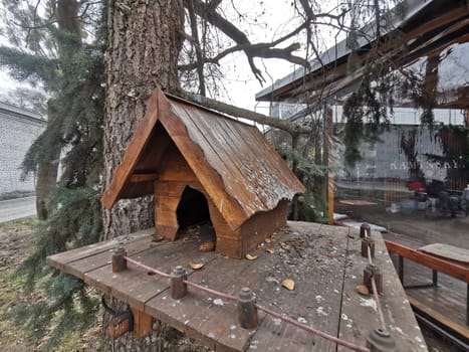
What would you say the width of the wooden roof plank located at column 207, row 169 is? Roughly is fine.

Something like 0.07 m.

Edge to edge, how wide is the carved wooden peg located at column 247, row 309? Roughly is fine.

About 0.04 m across.

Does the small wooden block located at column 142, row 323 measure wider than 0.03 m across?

yep

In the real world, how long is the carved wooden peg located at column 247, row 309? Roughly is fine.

0.08 m or so.

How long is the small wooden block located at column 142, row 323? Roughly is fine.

I'd guess 0.08 m.

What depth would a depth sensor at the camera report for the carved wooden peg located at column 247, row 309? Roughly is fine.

It's 0.49 m away.

